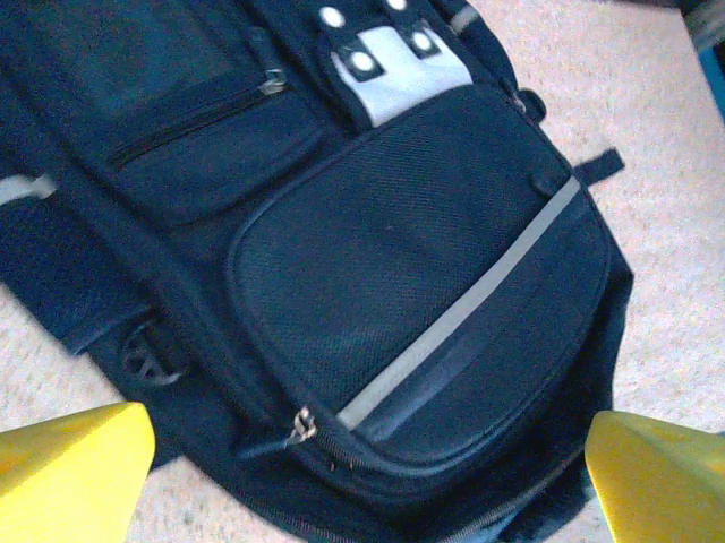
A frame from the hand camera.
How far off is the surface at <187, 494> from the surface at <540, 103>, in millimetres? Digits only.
379
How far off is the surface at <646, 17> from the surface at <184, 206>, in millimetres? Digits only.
619
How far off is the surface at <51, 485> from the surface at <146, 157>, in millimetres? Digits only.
180
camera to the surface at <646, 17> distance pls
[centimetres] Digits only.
54.2
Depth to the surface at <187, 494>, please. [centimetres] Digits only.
25.1
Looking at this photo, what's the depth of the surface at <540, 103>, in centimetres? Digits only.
36.0
